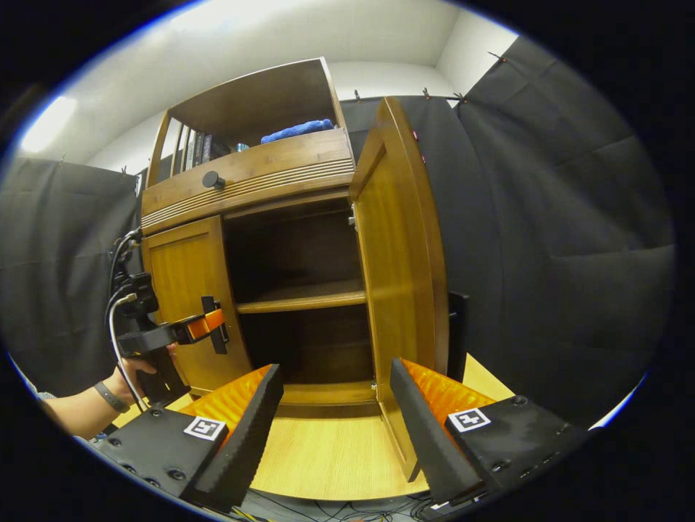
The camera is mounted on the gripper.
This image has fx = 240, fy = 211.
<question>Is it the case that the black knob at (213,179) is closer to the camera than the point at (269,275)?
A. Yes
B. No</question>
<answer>A.</answer>
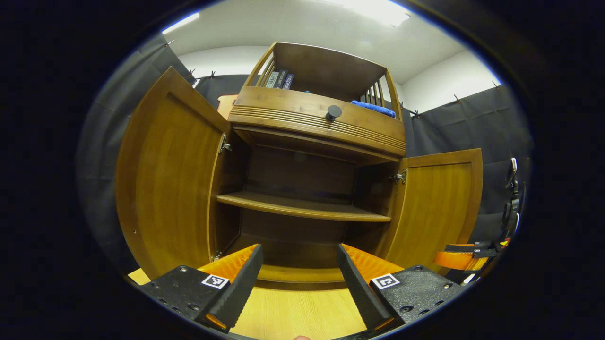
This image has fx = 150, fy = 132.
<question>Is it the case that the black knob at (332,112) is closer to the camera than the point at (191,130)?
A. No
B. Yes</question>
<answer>A.</answer>
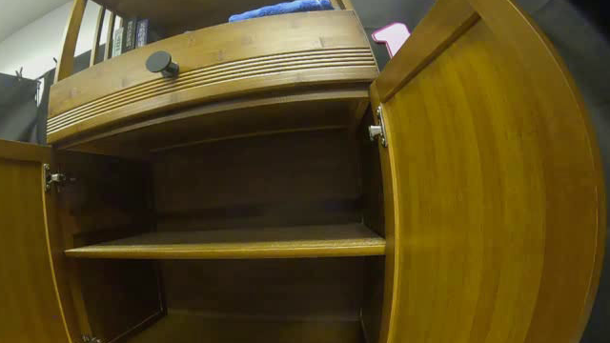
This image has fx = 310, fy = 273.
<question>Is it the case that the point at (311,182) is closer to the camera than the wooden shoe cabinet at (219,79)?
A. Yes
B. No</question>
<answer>B.</answer>
